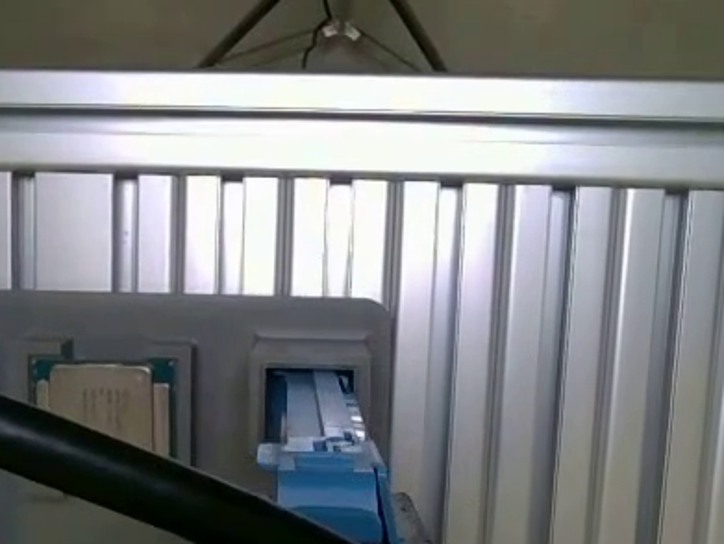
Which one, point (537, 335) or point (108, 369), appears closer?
point (108, 369)

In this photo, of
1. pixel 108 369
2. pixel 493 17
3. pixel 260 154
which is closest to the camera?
pixel 108 369

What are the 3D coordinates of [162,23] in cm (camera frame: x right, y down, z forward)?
(-30.6, -37.9, 110.9)

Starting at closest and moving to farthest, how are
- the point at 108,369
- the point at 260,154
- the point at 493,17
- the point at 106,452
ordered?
the point at 106,452 < the point at 108,369 < the point at 260,154 < the point at 493,17

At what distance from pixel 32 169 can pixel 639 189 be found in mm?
224

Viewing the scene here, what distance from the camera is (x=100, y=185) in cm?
26.6

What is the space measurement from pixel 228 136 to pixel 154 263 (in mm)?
55

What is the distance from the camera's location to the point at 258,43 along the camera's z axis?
1054 millimetres

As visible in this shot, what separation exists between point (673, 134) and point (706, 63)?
102.4 centimetres

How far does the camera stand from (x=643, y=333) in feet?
0.917

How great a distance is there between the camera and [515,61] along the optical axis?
1.163 meters

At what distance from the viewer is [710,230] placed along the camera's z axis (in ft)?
0.922

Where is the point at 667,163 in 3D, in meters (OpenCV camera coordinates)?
(0.109, -0.038, 0.280)

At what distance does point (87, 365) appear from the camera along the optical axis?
0.247 meters

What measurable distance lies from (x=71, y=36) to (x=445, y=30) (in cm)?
57.2

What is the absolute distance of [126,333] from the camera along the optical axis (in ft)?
0.847

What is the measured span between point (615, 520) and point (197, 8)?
102.9cm

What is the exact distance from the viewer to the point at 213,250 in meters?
0.269

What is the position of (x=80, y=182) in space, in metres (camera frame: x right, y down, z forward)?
(-0.106, -0.034, 0.266)

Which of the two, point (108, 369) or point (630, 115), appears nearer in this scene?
point (108, 369)

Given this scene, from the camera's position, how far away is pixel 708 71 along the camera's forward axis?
118.4cm

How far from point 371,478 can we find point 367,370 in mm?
120

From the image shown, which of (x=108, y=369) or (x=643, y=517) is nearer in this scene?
(x=108, y=369)
